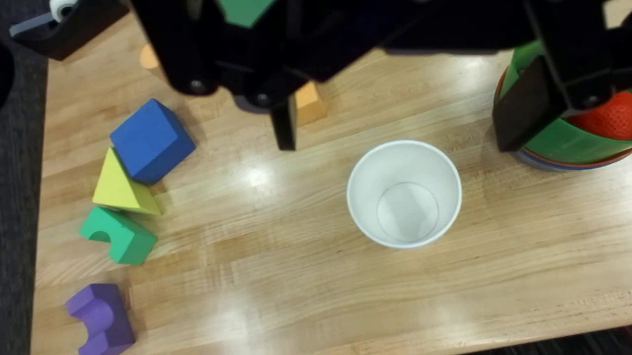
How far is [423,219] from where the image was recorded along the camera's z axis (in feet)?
1.112

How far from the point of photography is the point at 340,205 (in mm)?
367

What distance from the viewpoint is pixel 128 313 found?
0.403m

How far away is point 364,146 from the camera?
37.7cm
